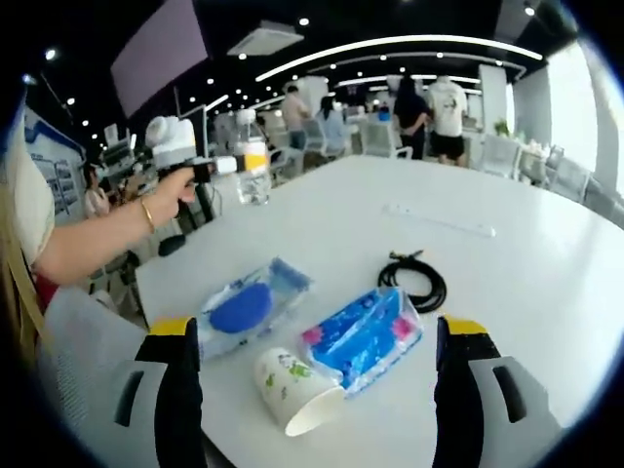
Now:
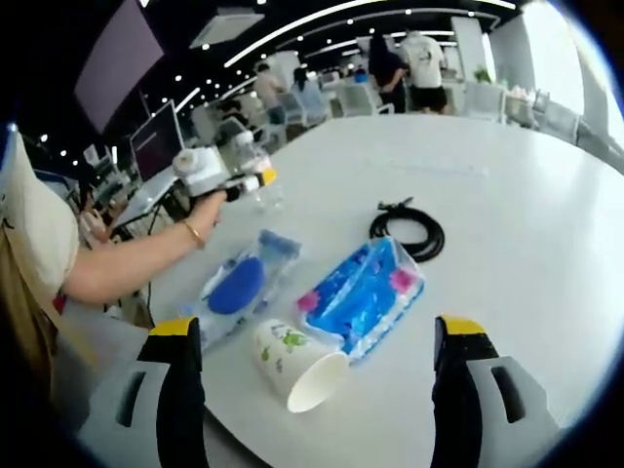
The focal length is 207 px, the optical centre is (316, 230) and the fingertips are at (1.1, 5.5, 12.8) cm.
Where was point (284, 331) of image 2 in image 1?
[290, 362]
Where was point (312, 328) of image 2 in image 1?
[316, 362]
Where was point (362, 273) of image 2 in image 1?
[369, 318]
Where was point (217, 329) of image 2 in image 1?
[218, 344]
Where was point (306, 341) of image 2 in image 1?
[310, 374]
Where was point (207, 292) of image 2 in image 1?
[210, 306]
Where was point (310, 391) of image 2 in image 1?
[308, 419]
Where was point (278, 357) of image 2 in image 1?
[283, 385]
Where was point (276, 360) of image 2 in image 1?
[281, 387]
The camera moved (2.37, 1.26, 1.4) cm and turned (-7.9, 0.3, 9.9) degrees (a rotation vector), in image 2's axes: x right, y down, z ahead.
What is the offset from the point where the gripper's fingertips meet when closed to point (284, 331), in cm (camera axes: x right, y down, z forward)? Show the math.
Match in image 1: (290, 362)
Lens distortion: too large to triangulate
Estimated depth ≈ 16.8 cm
Right of the camera ≈ -2.9 cm
Down from the camera ≈ 9.1 cm
Offset = (right, down, depth) - fingertips = (-2.9, 9.1, 16.8) - (1.1, 5.5, 12.8) = (-4.0, 3.6, 4.0) cm
Between the fingers? no
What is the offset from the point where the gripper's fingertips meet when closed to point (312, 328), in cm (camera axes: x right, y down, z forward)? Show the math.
Match in image 1: (316, 362)
Lens distortion: too large to triangulate
Estimated depth ≈ 18.1 cm
Right of the camera ≈ -0.4 cm
Down from the camera ≈ 9.3 cm
Offset = (right, down, depth) - fingertips = (-0.4, 9.3, 18.1) - (1.1, 5.5, 12.8) = (-1.5, 3.8, 5.3) cm
Between the fingers? no
